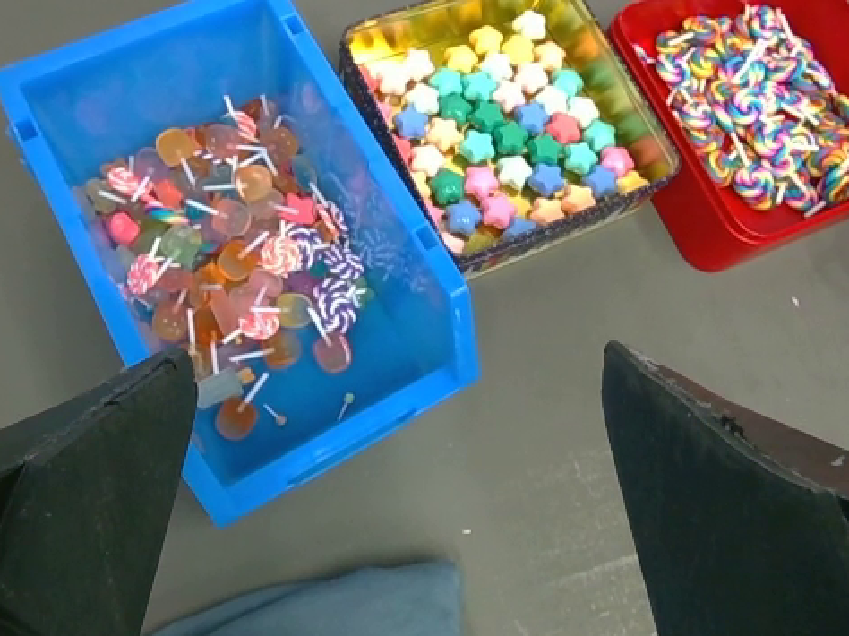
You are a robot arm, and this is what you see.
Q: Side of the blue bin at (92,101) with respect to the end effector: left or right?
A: Left
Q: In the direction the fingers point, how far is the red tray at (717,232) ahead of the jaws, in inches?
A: ~8.8 in
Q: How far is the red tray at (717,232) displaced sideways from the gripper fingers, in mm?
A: 203 mm to the right
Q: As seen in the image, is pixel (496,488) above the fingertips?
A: No
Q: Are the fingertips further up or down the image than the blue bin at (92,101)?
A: Down
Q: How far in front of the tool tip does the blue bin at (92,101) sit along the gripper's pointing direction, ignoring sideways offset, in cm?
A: ~22.5 cm
